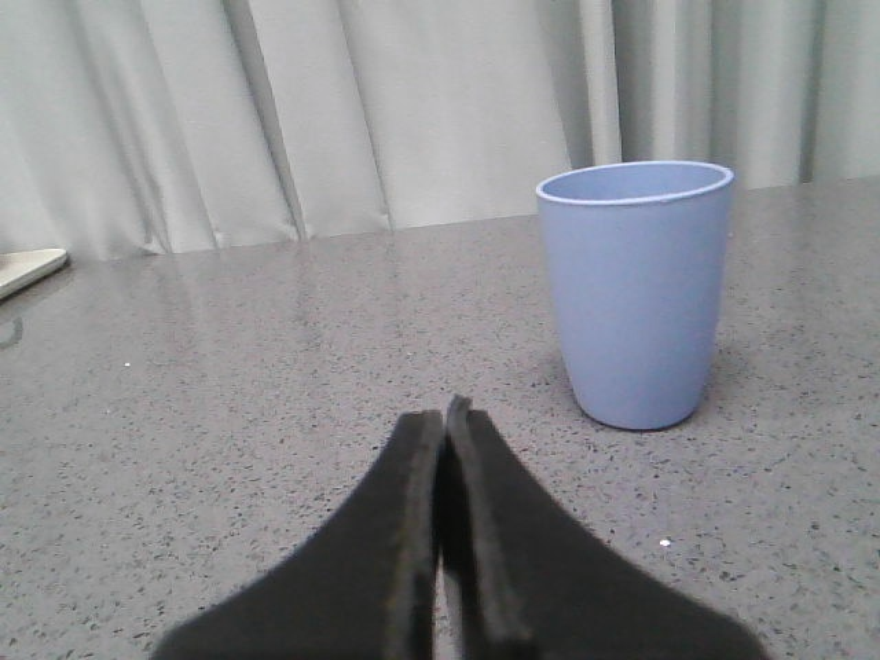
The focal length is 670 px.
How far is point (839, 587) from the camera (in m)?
0.204
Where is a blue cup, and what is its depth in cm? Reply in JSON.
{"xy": [635, 292], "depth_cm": 26.1}
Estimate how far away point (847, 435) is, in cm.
27.4
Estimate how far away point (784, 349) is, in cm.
34.9
